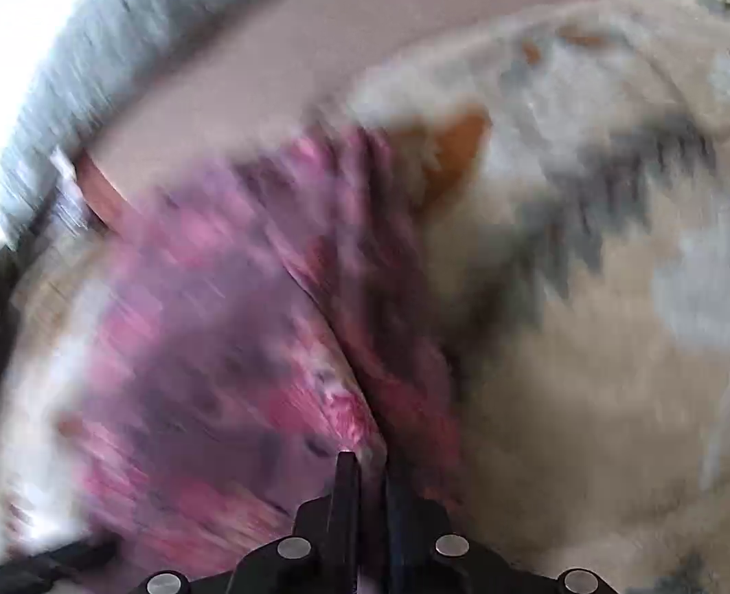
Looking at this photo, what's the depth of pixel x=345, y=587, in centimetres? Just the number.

6.4

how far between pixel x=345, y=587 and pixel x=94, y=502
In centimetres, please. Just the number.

19.7

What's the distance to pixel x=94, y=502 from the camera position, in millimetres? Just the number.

179

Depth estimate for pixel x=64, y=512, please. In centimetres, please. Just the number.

23.3

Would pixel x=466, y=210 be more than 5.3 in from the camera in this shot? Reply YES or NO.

YES.

